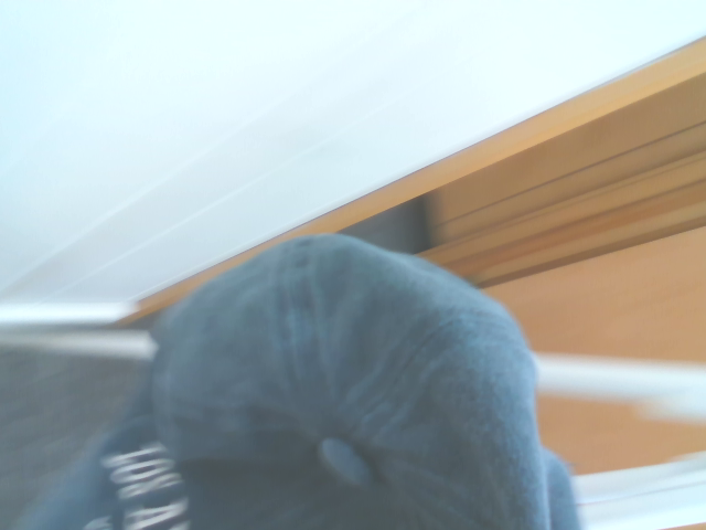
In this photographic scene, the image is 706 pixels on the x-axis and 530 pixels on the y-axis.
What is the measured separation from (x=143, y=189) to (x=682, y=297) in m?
1.188

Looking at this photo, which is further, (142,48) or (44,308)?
(44,308)

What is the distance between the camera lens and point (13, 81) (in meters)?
0.518

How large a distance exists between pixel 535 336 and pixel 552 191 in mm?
461

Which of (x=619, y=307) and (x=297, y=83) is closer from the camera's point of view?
(x=297, y=83)

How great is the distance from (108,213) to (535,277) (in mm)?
1201

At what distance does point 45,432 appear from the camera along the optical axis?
1.336m

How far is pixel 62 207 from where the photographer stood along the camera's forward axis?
30.99 inches

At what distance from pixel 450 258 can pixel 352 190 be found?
50.38 inches

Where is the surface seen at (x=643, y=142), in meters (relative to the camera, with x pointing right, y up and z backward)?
(0.741, 0.297, -1.730)

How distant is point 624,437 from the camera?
4.194 feet

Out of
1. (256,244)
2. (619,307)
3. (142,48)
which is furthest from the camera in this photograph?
(619,307)

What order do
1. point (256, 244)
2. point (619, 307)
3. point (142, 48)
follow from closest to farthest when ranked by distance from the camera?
point (142, 48)
point (256, 244)
point (619, 307)

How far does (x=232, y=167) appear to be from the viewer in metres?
0.751

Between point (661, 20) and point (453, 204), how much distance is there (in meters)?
1.623

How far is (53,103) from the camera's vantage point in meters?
0.558

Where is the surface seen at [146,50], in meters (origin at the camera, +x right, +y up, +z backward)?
(-0.156, 0.156, -0.505)

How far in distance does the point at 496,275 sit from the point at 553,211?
0.801ft

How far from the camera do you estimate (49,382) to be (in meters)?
1.363

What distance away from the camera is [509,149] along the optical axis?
784 millimetres

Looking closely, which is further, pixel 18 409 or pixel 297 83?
pixel 18 409

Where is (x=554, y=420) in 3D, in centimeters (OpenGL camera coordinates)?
(40.6, -32.8, -136.9)

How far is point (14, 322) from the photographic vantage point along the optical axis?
42.92 inches
